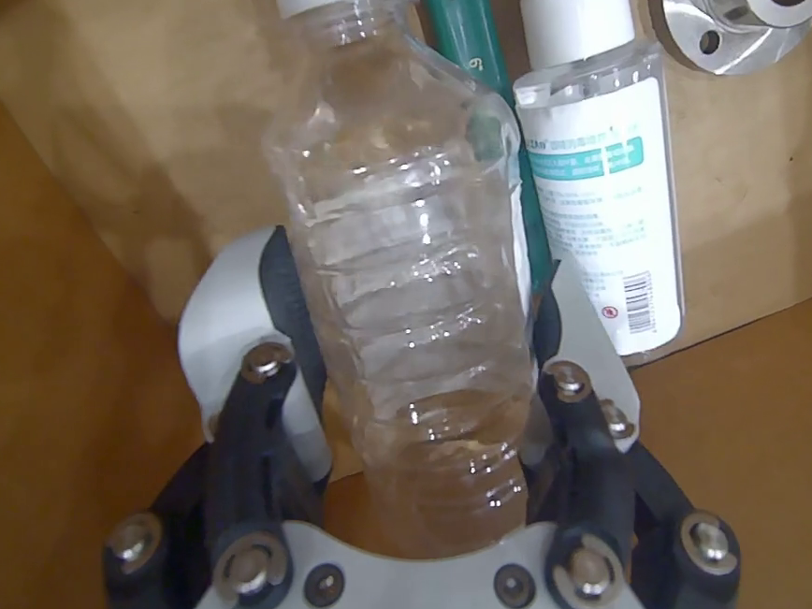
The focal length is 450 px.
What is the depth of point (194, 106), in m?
0.144
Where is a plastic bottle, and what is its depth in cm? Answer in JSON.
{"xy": [397, 153], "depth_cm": 8.7}
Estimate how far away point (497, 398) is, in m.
0.108
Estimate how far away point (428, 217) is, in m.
0.092
